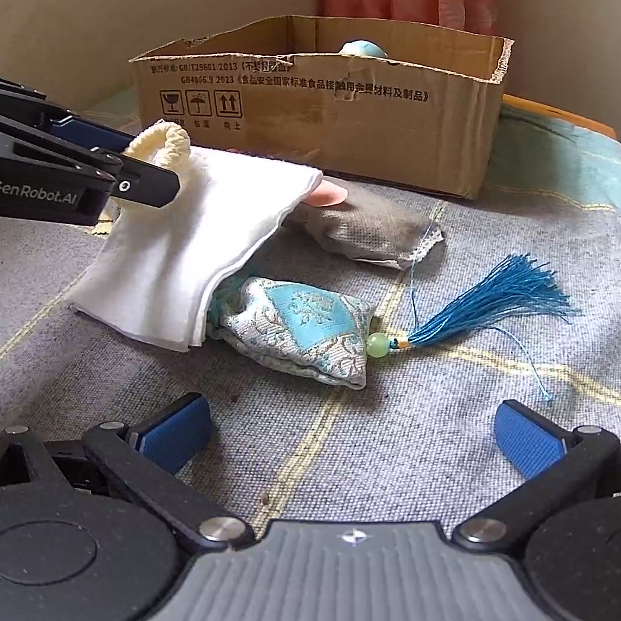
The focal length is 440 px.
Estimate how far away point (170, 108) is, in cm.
26.9
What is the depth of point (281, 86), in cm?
23.7
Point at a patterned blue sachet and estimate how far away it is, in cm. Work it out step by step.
Location: (297, 329)
Opposite edges: (210, 307), (365, 346)
Size in pixels = sqrt((365 - 210)**2 + (346 - 307)**2) = 160 px
Real size ~ 5.8 cm
Distance from the camera = focal length * real size / size in pixels = 440 * 5.8 / 160 = 15.9 cm
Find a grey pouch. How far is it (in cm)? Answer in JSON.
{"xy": [367, 227], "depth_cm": 20.3}
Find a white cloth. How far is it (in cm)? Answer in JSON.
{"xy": [159, 268], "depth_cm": 17.1}
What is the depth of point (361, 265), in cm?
21.3
